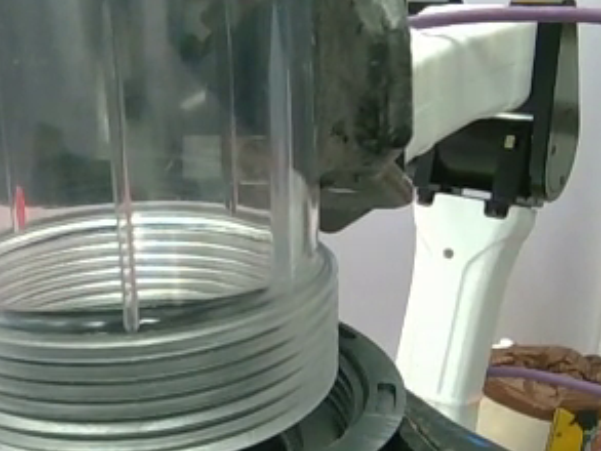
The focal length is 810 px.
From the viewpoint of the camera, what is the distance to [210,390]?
9.0 centimetres

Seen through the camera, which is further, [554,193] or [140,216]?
[554,193]

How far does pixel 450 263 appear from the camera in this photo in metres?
0.52

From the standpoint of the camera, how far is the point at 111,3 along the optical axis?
7.7 centimetres

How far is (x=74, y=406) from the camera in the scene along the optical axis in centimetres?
8.8

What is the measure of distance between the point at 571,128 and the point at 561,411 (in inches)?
11.85

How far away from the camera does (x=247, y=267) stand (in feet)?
0.30

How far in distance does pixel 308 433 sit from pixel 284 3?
59 mm

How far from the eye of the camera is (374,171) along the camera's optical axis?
97 mm

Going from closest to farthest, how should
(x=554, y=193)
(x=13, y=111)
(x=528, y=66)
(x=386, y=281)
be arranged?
(x=13, y=111)
(x=528, y=66)
(x=554, y=193)
(x=386, y=281)

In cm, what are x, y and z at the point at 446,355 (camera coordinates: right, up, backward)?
(9.0, -8.3, -52.3)

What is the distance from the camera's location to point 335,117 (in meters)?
0.09

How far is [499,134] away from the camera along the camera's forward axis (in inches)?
19.53

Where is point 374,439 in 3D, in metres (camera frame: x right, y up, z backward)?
(0.009, -0.028, -0.105)

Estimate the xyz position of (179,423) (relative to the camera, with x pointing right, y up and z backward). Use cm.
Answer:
(-1.4, -2.2, -8.9)

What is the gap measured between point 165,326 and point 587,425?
70.0 centimetres

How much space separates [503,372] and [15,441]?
691 millimetres

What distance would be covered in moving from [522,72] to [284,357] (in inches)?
15.93

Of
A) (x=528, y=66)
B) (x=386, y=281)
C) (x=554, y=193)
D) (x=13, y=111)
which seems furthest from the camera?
(x=386, y=281)

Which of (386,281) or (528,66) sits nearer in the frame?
(528,66)

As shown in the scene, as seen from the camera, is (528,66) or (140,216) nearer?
(140,216)

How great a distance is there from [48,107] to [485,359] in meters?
0.49

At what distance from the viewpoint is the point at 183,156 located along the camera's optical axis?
0.279ft
